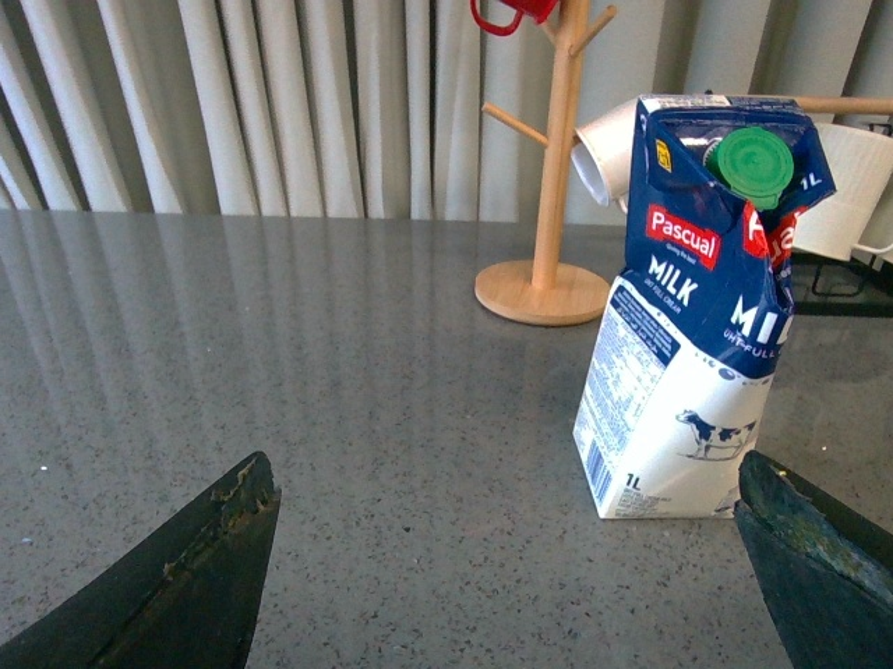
lateral correction for the wooden mug tree at pixel (540, 291)	Right.
axial distance tip to the wooden mug tree at pixel (540, 291)	0.385 m.
